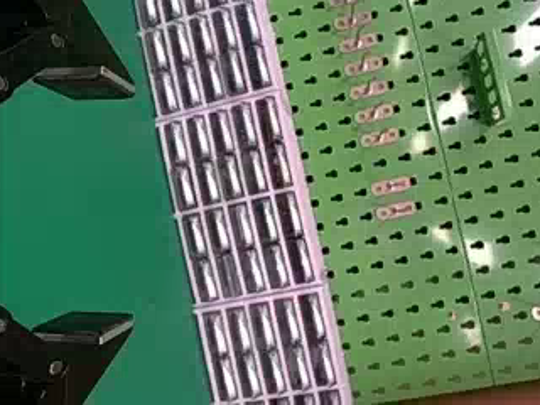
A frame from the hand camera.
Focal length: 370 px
The distance from the camera to point 115,294 is 47.0 centimeters.
The camera sees point 439,279 at a depth of 69.2 centimeters.
Point 399,267 is at a depth of 70.9 centimeters.
The Euclidean distance from point 37,186 to point 419,367 measures 70.4 centimeters.
The image puts point 277,54 at a depth of 74.6 centimeters.
Straight-line distance, point 115,294 to point 277,54: 54.2 centimeters.
From the viewpoint of this photo, point 419,367 is 69.6 centimeters away.
Point 37,186 lies at roughly 38.7 centimeters from the camera.
